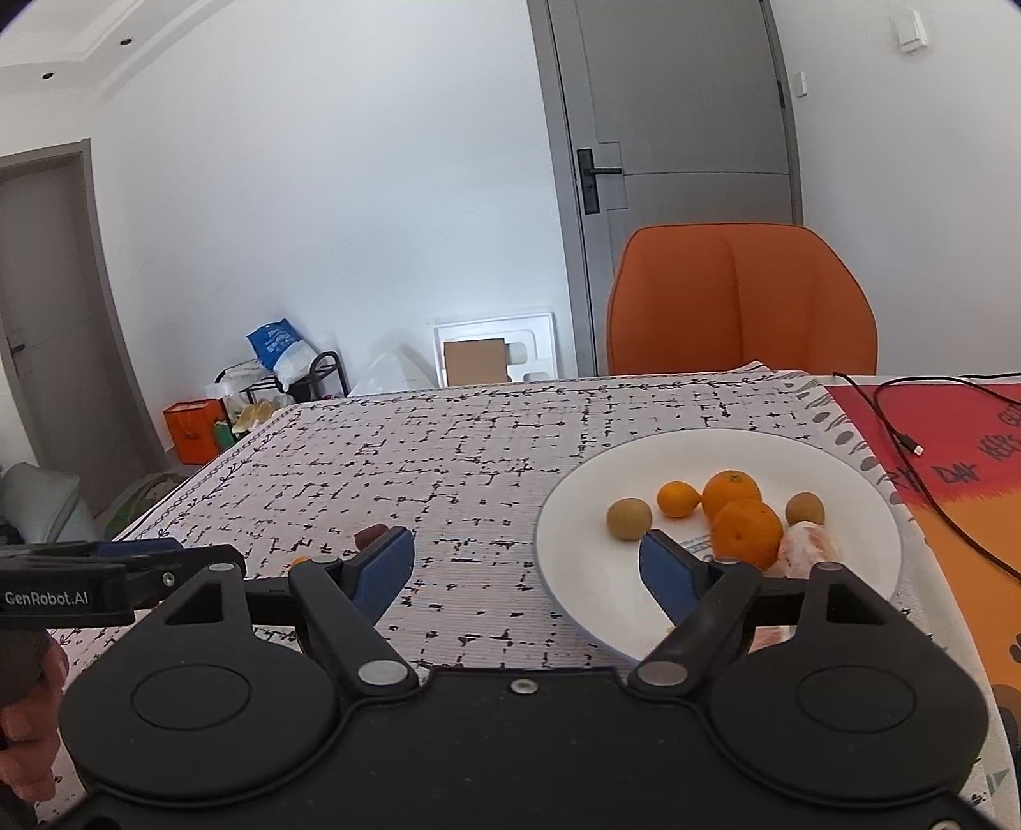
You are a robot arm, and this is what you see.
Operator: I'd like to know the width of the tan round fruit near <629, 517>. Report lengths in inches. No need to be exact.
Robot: 1
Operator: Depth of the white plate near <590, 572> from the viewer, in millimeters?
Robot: 251
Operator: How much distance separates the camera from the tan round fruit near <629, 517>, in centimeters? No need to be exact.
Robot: 27
